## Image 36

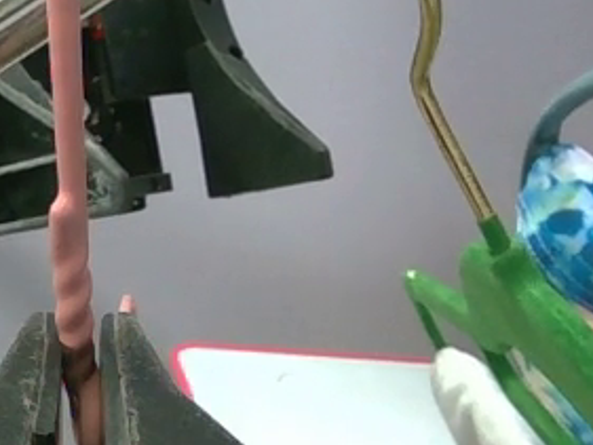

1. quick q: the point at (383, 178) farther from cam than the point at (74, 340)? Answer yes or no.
yes
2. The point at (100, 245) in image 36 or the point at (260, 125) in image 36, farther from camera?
the point at (100, 245) in image 36
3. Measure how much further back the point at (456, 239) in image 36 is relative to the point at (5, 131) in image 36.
approx. 529 millimeters
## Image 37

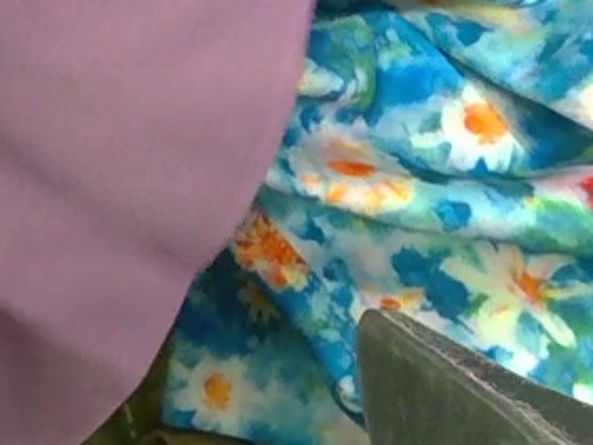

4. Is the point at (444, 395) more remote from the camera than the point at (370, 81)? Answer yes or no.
no
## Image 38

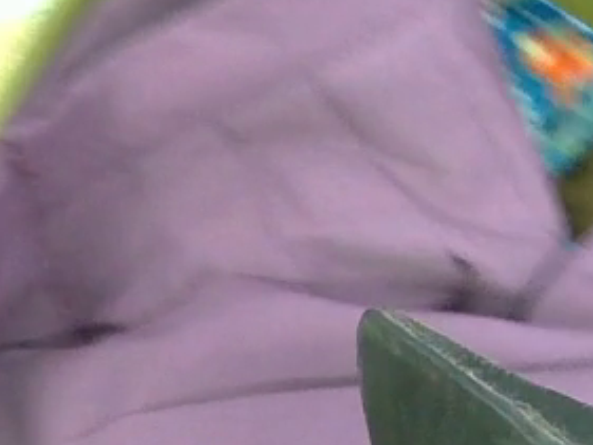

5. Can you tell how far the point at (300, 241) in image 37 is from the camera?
approx. 270 millimeters
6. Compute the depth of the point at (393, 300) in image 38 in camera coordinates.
approx. 304 millimeters
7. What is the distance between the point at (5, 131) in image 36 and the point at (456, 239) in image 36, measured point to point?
approx. 589 millimeters
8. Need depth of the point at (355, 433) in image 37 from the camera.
approx. 307 millimeters
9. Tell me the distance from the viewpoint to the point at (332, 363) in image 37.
approx. 262 millimeters
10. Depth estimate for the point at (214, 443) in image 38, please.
approx. 275 millimeters
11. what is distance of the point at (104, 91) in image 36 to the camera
approx. 407 millimeters
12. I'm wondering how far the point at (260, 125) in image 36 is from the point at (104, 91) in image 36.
approx. 72 millimeters
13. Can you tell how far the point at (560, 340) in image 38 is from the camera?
approx. 285 millimeters
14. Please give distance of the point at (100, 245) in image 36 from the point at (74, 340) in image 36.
approx. 738 millimeters
